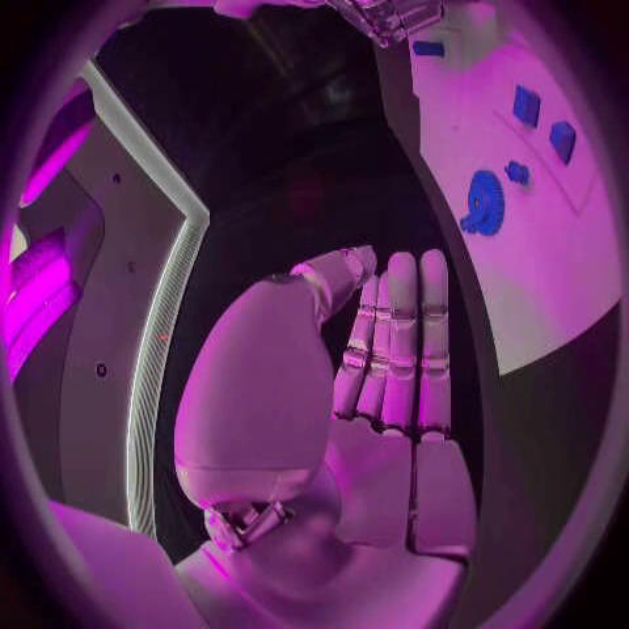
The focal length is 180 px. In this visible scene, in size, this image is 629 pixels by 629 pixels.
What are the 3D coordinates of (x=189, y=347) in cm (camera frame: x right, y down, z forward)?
(-84.4, 17.7, 100.4)

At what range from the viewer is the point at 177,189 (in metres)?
1.139

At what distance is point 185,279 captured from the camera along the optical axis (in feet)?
4.028

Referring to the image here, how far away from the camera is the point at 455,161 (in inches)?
6.96

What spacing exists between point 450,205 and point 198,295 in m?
1.361

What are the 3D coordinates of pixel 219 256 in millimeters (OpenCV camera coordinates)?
(-656, -317, 1083)

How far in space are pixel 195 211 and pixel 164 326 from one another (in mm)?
838

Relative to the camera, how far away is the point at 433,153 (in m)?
0.239

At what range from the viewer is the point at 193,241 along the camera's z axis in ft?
4.166

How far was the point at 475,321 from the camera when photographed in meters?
0.229

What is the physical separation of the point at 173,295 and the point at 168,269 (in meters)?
0.178

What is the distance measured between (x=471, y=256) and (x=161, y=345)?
5.544 feet

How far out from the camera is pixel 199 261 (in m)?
1.223

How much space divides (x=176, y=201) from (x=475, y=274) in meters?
1.880

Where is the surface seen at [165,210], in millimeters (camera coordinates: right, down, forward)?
(-1282, -711, 1099)

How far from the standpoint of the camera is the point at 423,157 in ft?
0.946

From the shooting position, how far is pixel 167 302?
1.114 m
